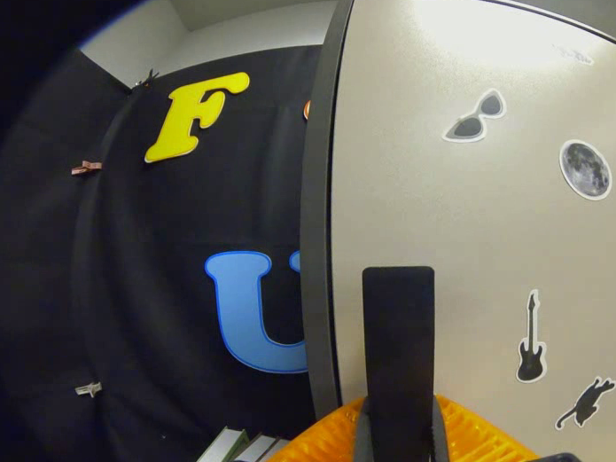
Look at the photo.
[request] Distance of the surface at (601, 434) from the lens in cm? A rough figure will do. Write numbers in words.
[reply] seven centimetres
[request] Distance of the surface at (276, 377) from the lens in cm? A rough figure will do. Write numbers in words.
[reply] fifty-eight centimetres
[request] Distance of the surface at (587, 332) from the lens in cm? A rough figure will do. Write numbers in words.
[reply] ten centimetres
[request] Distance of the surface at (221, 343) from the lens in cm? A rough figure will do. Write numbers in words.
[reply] sixty-two centimetres
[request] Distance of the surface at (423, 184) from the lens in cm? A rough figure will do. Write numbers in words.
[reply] fifteen centimetres
